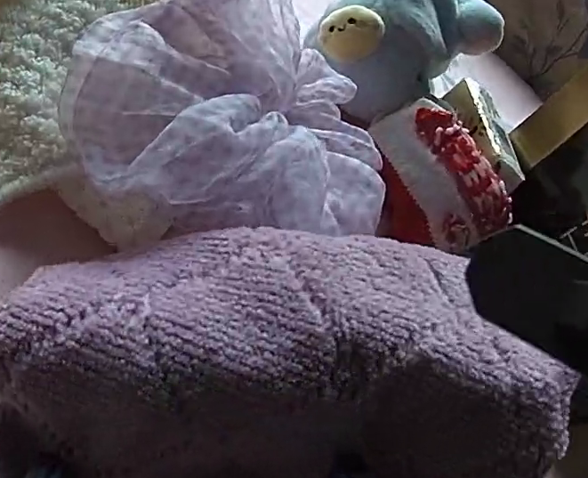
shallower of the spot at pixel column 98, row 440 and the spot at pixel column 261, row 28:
the spot at pixel column 98, row 440
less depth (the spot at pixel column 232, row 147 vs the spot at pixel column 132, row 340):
the spot at pixel column 132, row 340
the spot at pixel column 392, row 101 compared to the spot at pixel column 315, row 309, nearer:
the spot at pixel column 315, row 309
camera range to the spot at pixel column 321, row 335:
99 mm
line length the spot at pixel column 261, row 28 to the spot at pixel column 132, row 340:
97 mm
